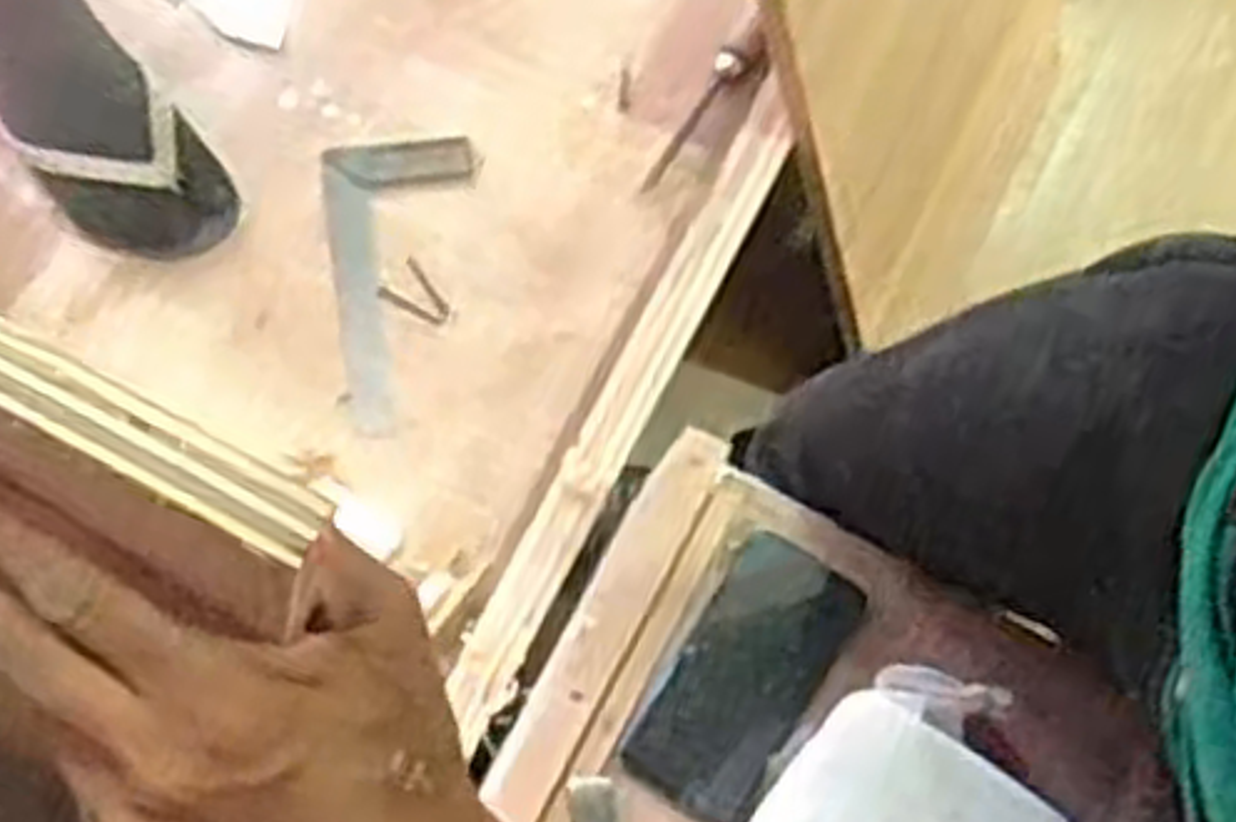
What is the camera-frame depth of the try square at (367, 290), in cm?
108.2
